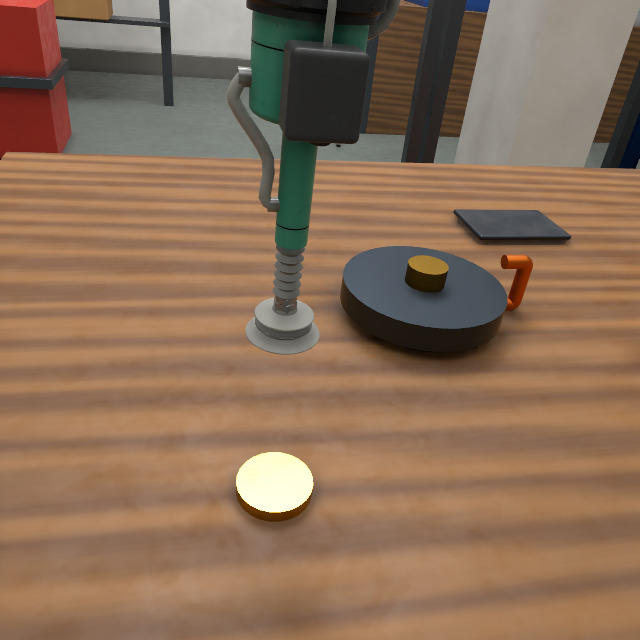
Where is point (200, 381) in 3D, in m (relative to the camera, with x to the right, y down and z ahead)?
(-0.107, 0.055, 0.518)

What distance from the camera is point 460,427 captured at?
50.0 cm

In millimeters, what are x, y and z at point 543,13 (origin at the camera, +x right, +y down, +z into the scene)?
(759, -1041, 1960)

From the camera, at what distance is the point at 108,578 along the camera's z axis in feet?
1.164

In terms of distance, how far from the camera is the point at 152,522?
39.1 centimetres

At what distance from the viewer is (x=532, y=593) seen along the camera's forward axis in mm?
374

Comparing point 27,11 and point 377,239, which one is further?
point 27,11

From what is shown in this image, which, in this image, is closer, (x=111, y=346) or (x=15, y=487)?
(x=15, y=487)

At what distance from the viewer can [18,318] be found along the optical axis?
57.2cm

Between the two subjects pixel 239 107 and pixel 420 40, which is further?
pixel 420 40

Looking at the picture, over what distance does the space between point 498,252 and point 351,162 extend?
0.393 m

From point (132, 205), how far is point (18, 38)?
267.6cm

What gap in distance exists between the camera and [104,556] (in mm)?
367

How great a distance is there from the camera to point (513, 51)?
2.143 meters

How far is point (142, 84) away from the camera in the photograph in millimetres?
4908

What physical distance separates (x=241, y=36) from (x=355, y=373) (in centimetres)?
547.5

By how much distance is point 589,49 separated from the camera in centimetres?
203.0

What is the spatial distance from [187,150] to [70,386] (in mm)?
3308

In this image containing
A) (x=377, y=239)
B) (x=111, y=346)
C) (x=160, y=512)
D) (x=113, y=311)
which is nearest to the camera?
(x=160, y=512)

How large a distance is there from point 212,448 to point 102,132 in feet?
12.249

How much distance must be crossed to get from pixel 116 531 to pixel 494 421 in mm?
320

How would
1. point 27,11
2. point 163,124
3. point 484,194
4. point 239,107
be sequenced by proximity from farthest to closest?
point 163,124
point 27,11
point 484,194
point 239,107

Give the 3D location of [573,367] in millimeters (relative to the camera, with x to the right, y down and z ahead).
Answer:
(260, 49, 592)
